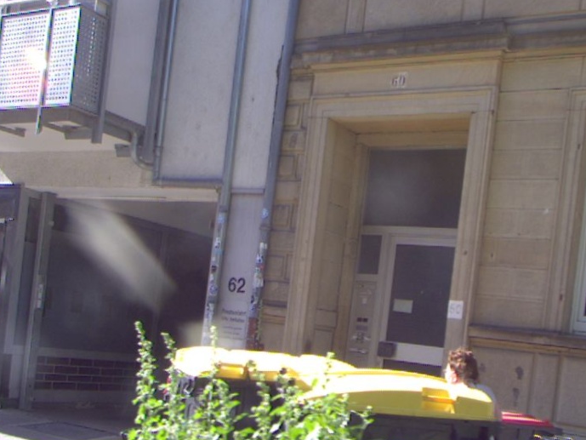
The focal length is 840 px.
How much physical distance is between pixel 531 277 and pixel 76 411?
23.0 ft

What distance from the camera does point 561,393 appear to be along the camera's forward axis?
270 inches

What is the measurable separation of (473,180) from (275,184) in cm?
212

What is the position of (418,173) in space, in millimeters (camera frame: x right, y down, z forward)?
(1286, -443, 8771)

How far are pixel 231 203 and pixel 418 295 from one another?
220 cm

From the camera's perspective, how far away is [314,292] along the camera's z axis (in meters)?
8.34

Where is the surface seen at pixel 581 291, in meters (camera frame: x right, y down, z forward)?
(2.45, 0.58, 7.10)

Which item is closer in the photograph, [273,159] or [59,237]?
[273,159]

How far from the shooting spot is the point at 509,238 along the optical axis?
7308 millimetres

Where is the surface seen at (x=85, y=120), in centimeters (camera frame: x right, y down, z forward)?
(-216, -97, 907)

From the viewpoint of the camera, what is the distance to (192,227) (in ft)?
44.5

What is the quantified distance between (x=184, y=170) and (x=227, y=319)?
5.71ft

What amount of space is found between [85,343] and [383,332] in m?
5.07

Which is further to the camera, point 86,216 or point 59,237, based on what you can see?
point 86,216

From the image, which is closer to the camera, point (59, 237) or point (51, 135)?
point (51, 135)

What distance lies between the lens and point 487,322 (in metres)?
7.31

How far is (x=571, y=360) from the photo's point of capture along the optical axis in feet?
22.5

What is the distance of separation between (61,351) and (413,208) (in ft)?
18.0

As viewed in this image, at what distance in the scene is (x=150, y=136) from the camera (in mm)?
9612

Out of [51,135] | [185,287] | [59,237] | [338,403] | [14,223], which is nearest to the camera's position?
[338,403]

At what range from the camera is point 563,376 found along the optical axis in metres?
6.85

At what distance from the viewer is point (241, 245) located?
893cm

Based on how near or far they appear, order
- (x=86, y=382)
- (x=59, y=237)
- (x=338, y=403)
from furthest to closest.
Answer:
1. (x=59, y=237)
2. (x=86, y=382)
3. (x=338, y=403)
